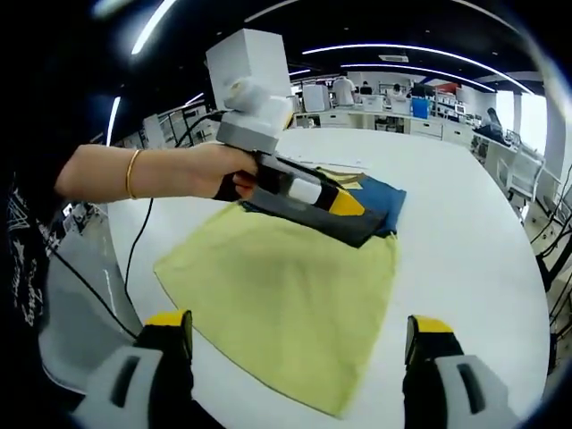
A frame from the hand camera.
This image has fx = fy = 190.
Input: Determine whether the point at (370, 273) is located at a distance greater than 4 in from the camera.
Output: yes
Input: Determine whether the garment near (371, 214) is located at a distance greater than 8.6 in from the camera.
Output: yes
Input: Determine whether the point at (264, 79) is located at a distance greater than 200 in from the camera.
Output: no
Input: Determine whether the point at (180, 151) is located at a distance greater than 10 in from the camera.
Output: no
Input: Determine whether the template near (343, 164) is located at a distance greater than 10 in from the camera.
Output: yes
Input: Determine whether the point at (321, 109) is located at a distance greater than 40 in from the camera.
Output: yes
